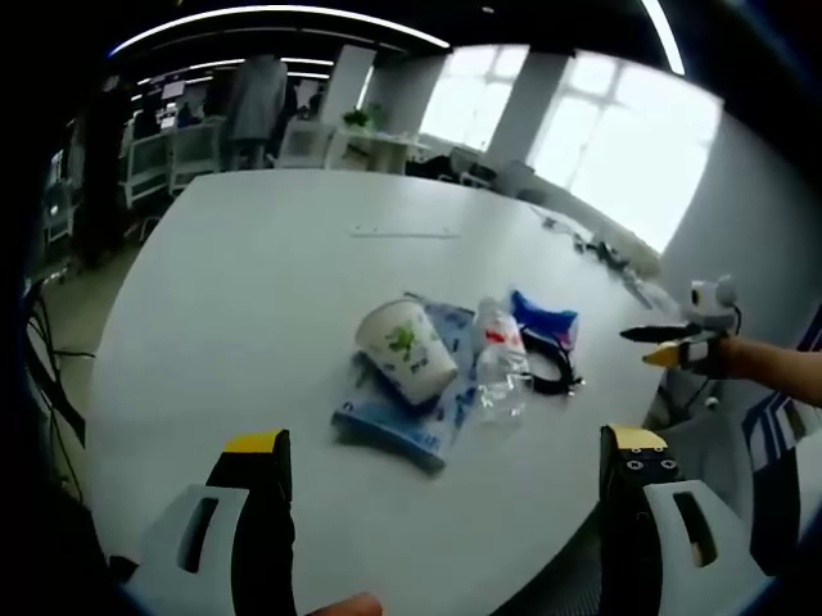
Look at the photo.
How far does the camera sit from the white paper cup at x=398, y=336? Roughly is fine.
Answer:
roughly 9in
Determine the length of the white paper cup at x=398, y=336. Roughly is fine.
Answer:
roughly 4in
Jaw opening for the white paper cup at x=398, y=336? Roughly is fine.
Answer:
roughly 2in
